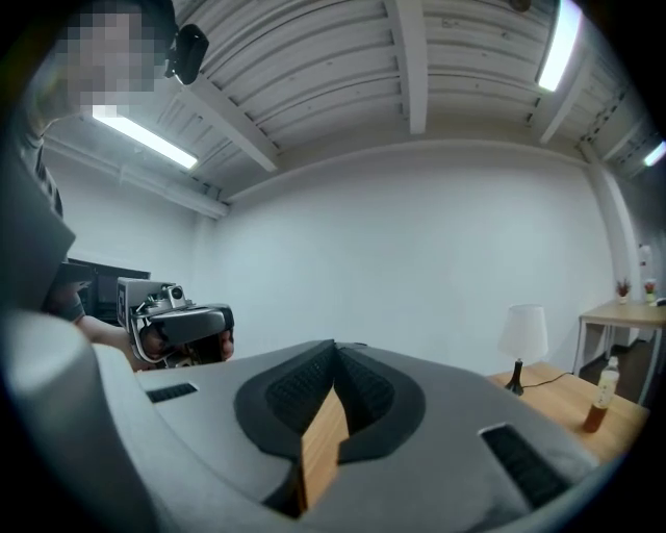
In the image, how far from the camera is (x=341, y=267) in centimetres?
135.7

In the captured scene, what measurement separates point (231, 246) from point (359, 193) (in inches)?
70.62

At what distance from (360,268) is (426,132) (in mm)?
1458

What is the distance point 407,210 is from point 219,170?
2.60m

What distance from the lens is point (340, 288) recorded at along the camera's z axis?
1.34 meters

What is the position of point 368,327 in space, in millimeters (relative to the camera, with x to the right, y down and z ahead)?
(287, 525, 1212)

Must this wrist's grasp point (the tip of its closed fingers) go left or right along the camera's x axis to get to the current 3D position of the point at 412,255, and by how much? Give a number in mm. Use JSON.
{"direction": "right", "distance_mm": 633}

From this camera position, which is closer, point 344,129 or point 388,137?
point 388,137

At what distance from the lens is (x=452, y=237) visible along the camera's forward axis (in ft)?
3.51

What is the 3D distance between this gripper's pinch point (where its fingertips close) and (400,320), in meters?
1.22

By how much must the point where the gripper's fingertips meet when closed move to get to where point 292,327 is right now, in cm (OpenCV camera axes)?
(-39.5, 57.9, 134.6)

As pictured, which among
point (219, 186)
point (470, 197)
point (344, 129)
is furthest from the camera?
point (219, 186)

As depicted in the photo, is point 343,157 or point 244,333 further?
point 244,333

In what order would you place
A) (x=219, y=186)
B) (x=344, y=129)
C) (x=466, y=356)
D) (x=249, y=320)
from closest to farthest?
(x=466, y=356)
(x=344, y=129)
(x=249, y=320)
(x=219, y=186)

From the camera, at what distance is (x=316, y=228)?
149.2 centimetres

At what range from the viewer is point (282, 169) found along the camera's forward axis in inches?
64.77

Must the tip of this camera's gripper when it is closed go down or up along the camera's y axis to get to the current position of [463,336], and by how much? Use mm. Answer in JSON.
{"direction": "down", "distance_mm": 517}

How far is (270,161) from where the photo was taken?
5.015 feet

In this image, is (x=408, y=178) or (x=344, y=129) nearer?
(x=408, y=178)

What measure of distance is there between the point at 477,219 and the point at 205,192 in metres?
3.68

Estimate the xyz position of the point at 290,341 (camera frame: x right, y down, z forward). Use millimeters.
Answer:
(-430, 789, 1443)

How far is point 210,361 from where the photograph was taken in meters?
0.14

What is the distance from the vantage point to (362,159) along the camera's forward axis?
1.42 m

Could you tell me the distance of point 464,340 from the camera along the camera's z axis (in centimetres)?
93.3

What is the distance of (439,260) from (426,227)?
289 millimetres

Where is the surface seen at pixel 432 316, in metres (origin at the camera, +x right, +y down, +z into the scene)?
(0.758, 0.413, 1.055)

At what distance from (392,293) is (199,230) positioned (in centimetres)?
286.7
